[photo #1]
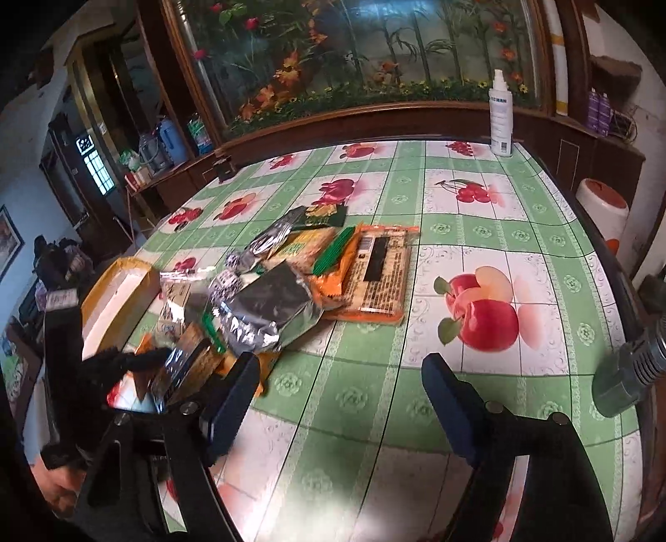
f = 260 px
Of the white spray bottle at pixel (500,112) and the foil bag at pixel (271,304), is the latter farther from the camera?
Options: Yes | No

No

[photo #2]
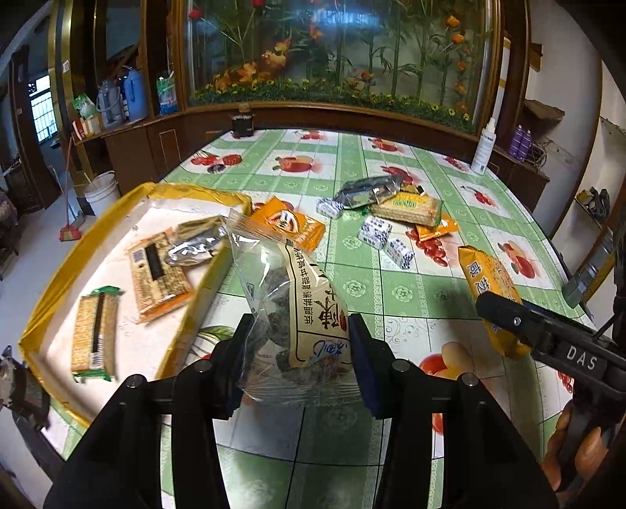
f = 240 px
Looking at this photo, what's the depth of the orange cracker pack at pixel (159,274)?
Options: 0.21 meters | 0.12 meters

0.21 meters

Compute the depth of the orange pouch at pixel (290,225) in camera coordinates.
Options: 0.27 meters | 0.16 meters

0.27 meters

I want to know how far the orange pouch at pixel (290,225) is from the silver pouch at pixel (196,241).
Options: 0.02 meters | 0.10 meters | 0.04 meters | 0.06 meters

0.10 meters

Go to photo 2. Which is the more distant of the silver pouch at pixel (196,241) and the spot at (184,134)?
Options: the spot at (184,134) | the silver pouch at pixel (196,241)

the spot at (184,134)

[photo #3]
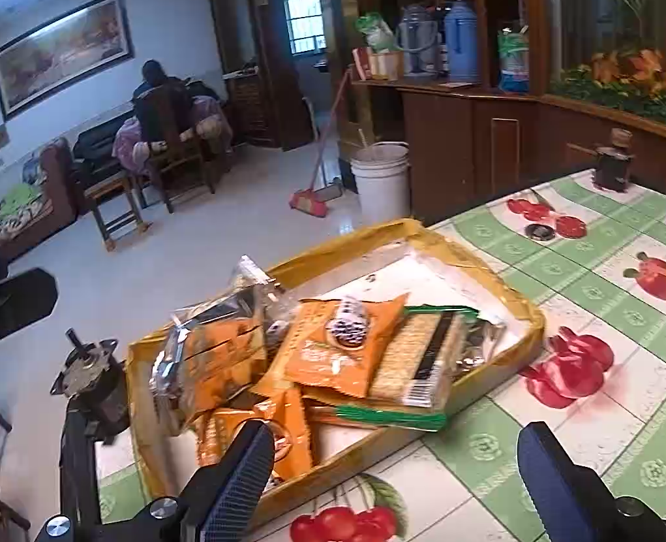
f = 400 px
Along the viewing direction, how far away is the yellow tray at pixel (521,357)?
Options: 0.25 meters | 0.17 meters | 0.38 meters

0.25 meters

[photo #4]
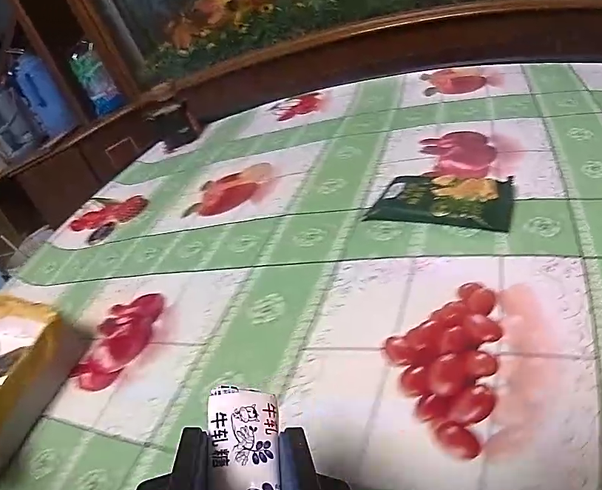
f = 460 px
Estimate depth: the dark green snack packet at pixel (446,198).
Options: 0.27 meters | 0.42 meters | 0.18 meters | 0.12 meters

0.27 meters

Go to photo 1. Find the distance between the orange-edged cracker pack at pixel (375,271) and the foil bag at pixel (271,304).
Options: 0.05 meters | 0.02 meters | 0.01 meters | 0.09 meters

0.09 meters

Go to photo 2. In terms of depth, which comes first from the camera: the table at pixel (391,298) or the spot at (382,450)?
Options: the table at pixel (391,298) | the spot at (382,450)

the spot at (382,450)

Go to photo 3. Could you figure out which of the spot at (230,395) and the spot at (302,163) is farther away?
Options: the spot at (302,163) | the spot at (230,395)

the spot at (302,163)

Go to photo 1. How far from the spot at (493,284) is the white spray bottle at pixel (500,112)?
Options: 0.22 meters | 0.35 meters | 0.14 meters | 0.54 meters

0.35 meters

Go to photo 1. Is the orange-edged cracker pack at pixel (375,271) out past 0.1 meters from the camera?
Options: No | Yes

Yes

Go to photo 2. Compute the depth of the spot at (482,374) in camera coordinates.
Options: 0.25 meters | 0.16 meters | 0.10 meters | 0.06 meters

0.16 meters

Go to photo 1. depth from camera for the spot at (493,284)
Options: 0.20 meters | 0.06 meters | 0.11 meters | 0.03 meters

0.20 meters

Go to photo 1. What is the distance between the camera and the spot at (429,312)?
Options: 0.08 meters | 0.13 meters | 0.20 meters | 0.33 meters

0.20 meters

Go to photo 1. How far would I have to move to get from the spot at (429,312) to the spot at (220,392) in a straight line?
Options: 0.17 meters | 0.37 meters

0.17 meters

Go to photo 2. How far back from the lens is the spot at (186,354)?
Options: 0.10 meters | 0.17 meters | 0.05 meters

0.17 meters

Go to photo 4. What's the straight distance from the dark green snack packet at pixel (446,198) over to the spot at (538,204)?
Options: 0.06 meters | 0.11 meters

0.06 meters

